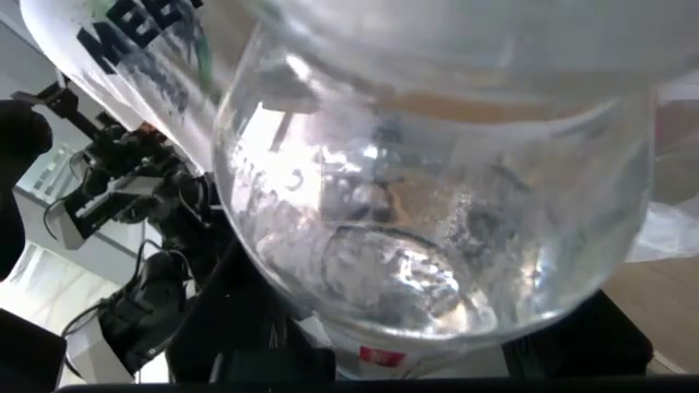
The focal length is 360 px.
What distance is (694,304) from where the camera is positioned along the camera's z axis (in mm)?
421

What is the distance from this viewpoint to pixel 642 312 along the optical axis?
43.9 centimetres

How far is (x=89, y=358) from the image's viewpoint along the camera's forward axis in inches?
19.32

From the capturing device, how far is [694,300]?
423 mm

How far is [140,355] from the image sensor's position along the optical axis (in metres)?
0.514
